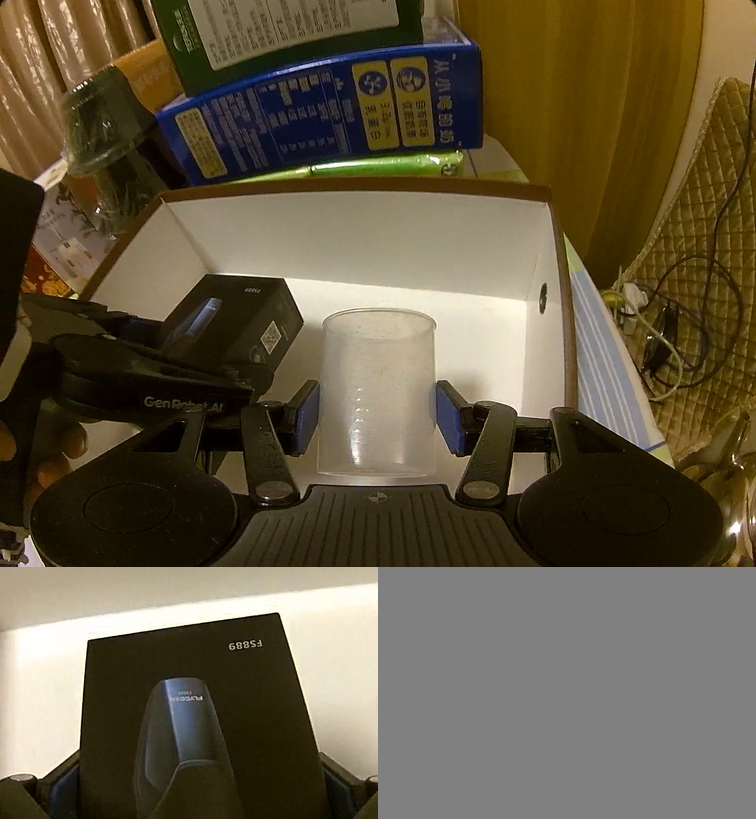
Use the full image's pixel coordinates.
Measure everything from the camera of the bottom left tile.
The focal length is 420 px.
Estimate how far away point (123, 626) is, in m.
0.255
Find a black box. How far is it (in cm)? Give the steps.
Pixel: (192, 704)
Edge pixels: (81, 740), (315, 744)
Apparent size = √((315 − 81)² + (744 − 740)²) = 234 px
True size ≈ 7.6 cm
Distance from the camera = focal length × true size / apparent size = 420 × 7.6 / 234 = 13.6 cm
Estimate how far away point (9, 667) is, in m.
0.242
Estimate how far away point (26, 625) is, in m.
0.252
